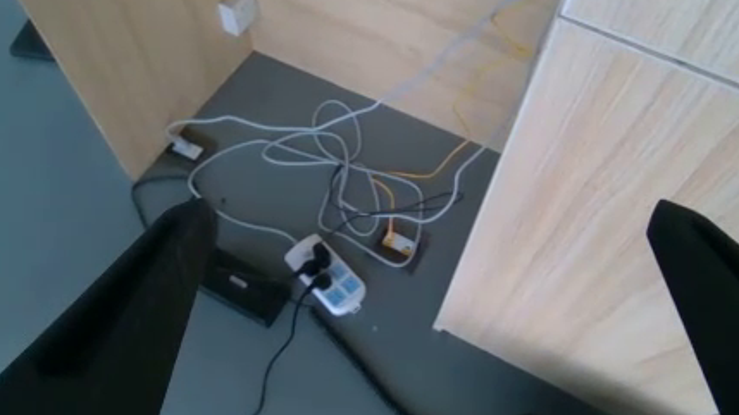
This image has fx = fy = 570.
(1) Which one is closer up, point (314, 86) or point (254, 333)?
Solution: Point (254, 333)
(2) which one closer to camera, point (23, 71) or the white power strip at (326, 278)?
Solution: The white power strip at (326, 278)
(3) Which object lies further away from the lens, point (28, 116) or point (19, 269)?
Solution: Point (28, 116)
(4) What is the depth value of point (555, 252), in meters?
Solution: 0.65 m
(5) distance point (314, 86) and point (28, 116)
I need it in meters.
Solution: 0.59 m
